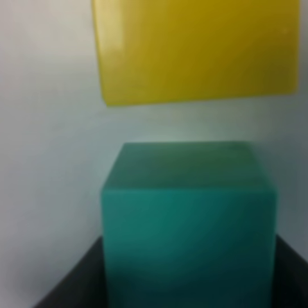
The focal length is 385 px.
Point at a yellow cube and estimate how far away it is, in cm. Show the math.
Position in the image: (197, 51)
Edges: (97, 52), (297, 52)
Span in pixels = 297 - 97 = 200 px
Physical span ≈ 5.9 cm
Distance = focal length × physical span / span in pixels = 385 × 5.9 / 200 = 11.4 cm
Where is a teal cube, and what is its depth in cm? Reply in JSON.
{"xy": [187, 218], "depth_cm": 9.6}
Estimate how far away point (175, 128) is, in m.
0.123
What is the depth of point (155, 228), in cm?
9.7
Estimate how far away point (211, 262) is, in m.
0.100
